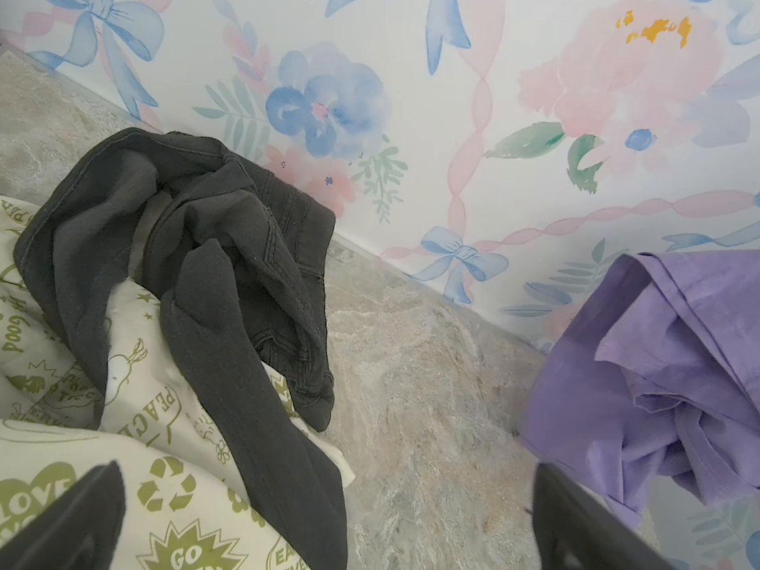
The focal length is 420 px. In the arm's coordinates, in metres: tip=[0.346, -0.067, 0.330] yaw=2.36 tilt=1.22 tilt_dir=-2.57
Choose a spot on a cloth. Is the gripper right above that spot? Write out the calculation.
Cloth: pixel (728, 364)
Spot straight below the gripper: (137, 563)
Gap right in the image ≈ 0.400 m
Gap up in the image ≈ 0.125 m
Image right, in the arm's axes = (cos(yaw), sin(yaw)) = (cos(2.36), sin(2.36)) = (-0.710, 0.704)
Image up, in the arm's axes = (-sin(yaw), cos(yaw)) = (-0.704, -0.710)
Move = gap right × image right + gap up × image up = 0.400 × (-0.710, 0.704) + 0.125 × (-0.704, -0.710) = (-0.372, 0.193) m
Target = tip + move = (0.346, -0.067) + (-0.372, 0.193) = (-0.026, 0.126) m
Distance to move = √((-0.372)² + 0.193²) = 0.419 m
Lined up (within 0.02 m)? 0.419 ≥ 0.02, so no
